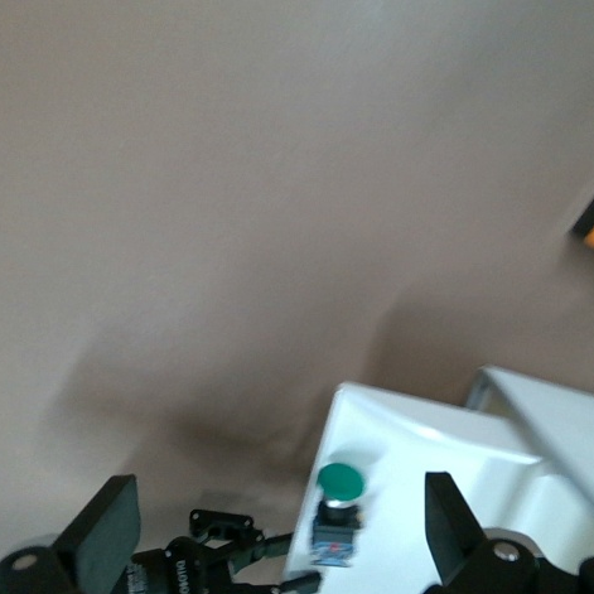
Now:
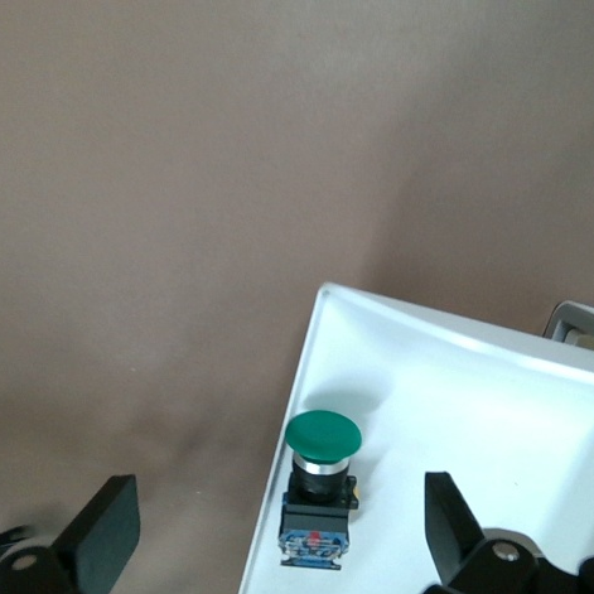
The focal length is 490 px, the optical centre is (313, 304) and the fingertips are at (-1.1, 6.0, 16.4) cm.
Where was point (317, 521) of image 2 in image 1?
[336, 536]
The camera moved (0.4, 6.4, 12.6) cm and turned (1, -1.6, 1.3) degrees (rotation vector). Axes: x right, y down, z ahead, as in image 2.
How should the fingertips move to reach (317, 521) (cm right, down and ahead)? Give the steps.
Same point in image 1: (336, 536)
Lens distortion: too large to triangulate
Estimated depth ≈ 24.2 cm
Right of the camera = (x - centre x) · depth / focal length = (317 - 313) · 24.2 / 490 = 0.2 cm
Down from the camera = (y - centre y) · depth / focal length = (521 - 304) · 24.2 / 490 = 10.7 cm
Offset = (right, down, depth) - fingertips = (0.2, 10.7, 24.2) - (-1.1, 6.0, 16.4) = (1.3, 4.7, 7.8) cm
Would the fingertips close on that exact spot? no
